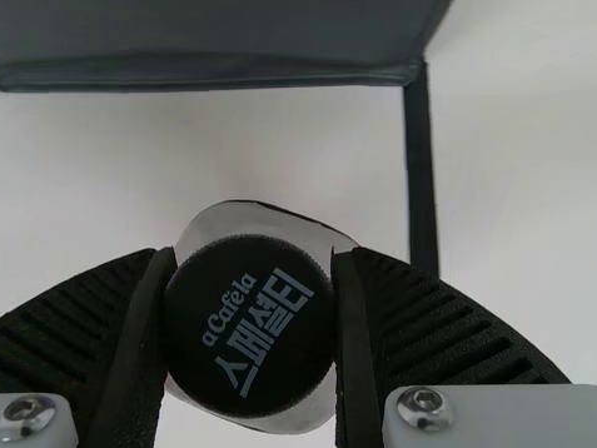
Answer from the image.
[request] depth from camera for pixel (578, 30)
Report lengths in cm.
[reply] 35.6 cm.
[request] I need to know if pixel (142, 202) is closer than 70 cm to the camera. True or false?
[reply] True.
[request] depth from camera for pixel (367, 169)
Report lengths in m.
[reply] 0.327 m.
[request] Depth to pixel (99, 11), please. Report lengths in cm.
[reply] 25.3 cm.
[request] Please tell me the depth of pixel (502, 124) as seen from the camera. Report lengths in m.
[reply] 0.337 m.
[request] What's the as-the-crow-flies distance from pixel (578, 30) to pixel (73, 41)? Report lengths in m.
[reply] 0.342 m.
